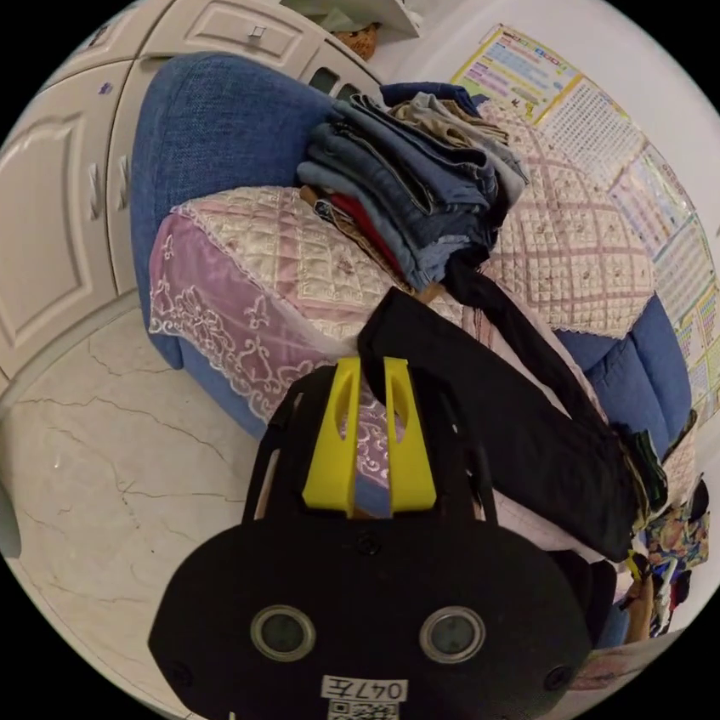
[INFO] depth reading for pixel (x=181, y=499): 75.0cm.
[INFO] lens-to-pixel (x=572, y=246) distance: 69.1cm.
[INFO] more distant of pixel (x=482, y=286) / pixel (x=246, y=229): Pixel (x=482, y=286).
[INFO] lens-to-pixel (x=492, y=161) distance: 36.2cm.
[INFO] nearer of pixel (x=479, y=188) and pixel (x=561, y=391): Pixel (x=479, y=188).
